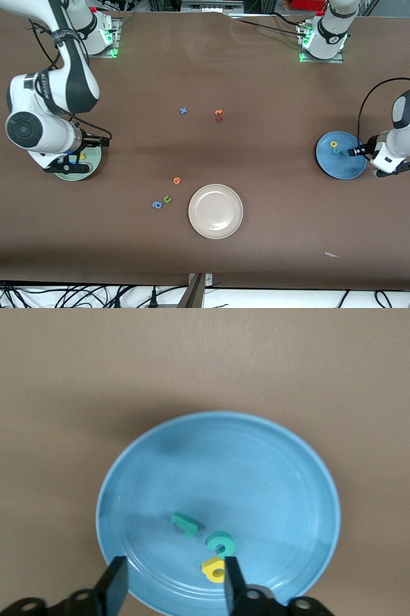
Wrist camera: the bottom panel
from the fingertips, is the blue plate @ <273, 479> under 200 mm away Yes
